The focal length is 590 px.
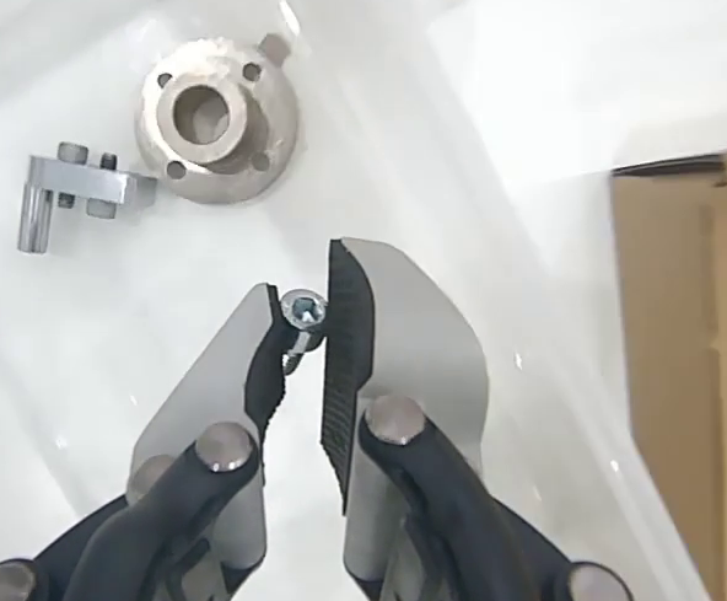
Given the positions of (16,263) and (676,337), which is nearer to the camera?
(676,337)

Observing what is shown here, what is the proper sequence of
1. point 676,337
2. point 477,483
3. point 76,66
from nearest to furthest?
point 477,483 < point 676,337 < point 76,66

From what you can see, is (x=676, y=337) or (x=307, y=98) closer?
(x=676, y=337)

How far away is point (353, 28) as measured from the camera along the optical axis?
0.652 ft

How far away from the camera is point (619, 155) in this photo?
0.693 feet

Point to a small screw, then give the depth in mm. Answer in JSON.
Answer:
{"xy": [302, 320], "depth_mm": 121}

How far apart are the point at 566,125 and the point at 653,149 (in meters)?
0.033

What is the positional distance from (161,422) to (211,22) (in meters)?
0.160

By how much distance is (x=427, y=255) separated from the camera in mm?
217

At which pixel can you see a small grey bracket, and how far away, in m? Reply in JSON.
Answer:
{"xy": [87, 182], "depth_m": 0.191}

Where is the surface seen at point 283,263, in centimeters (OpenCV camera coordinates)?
(-3.2, -1.1, 21.8)

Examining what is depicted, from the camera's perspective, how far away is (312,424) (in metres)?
0.231

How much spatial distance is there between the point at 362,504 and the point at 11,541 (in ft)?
0.722

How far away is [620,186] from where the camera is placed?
0.659ft

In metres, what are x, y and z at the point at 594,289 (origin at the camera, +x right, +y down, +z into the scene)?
(0.082, -0.002, 0.217)

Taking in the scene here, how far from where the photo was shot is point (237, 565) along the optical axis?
0.306 ft

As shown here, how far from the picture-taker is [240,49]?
0.641 feet

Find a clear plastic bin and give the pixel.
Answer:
(486,188)

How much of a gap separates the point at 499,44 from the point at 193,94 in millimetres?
107

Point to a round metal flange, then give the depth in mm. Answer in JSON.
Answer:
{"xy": [219, 118], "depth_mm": 195}

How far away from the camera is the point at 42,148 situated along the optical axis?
0.208 m
